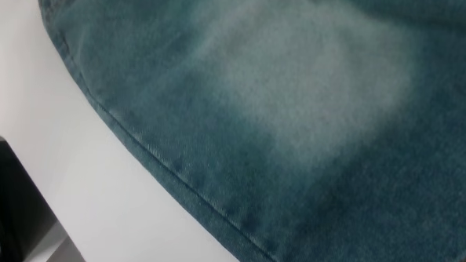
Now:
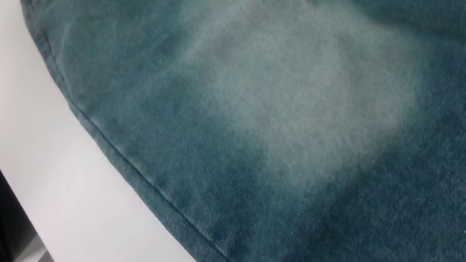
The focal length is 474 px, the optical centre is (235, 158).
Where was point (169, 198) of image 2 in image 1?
[185, 179]
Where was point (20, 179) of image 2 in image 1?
[41, 170]
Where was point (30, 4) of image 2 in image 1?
[48, 7]
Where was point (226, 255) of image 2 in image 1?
[239, 228]
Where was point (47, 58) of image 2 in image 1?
[65, 57]
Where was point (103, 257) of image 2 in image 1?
[122, 237]
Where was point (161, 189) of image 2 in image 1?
[177, 172]
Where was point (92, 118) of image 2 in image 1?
[110, 110]
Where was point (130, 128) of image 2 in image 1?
[147, 119]
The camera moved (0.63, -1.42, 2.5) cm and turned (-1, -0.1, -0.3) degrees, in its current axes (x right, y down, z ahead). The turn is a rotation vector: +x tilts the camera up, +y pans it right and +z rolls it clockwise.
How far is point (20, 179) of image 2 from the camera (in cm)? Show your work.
Same point in image 1: (41, 170)
Lens distortion: small
With the camera's turn undone = (41, 170) rotated by (1, 0.1, 0.3) degrees = (42, 161)
Shift in x = 42 - 20 = 22 px
Pixels from centre = 42 - 235 = -193 px
Depth = (focal length * move right - pixels from centre * move ahead) / shift = (474 * 0.63 - (-193) * 2.5) / 22 = (298.62 - (-482.5)) / 22 = 781.12 / 22 = 35.5 cm
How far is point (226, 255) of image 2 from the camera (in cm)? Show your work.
Same point in image 1: (239, 228)
Lens distortion: small
With the camera's turn undone = (239, 228) rotated by (1, 0.1, 0.3) degrees = (239, 220)
Shift in y = 220 - 255 = -35 px
Pixels from centre = 220 - 158 = 62 px
Depth = (focal length * move down - pixels from centre * move ahead) / shift = (474 * (-1.42) - 62 * 2.5) / (-35) = (-673.08 - 155) / (-35) = -828.08 / (-35) = 23.7 cm
